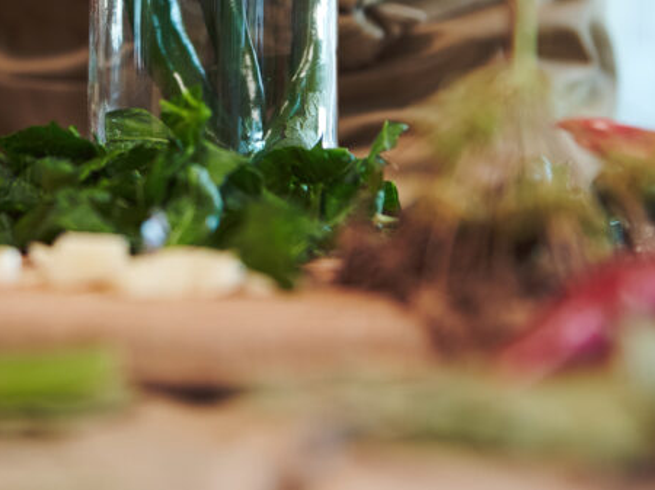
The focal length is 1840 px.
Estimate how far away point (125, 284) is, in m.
0.529
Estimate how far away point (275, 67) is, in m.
0.701
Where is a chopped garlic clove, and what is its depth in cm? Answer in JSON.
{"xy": [184, 275], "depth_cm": 53.0}
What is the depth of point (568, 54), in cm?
90.5
